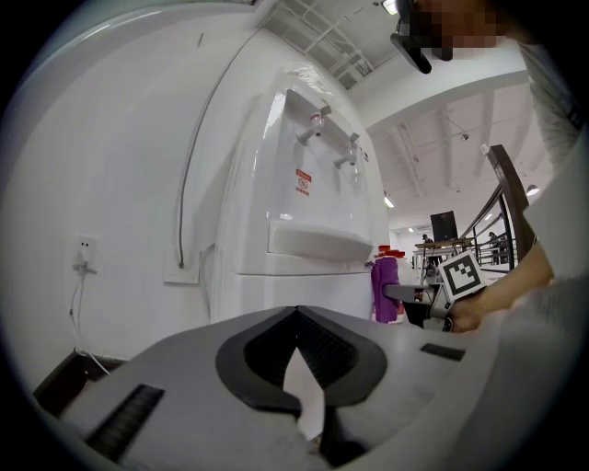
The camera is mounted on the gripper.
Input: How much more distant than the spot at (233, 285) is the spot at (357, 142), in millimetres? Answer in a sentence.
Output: That's about 227 millimetres.
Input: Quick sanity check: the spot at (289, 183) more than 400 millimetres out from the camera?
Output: Nope.
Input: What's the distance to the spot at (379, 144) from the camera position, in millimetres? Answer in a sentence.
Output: The spot at (379, 144) sits about 2837 millimetres away.
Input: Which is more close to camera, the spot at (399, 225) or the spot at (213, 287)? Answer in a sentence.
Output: It's the spot at (213, 287).
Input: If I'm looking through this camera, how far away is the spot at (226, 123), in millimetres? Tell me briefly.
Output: About 397 millimetres from the camera.
